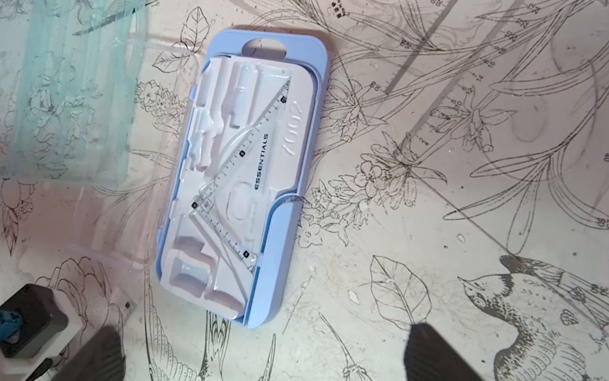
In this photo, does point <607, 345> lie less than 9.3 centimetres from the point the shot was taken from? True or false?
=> False
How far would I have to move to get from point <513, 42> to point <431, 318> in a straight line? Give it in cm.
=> 16.8 centimetres
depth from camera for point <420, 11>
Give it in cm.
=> 26.0 centimetres
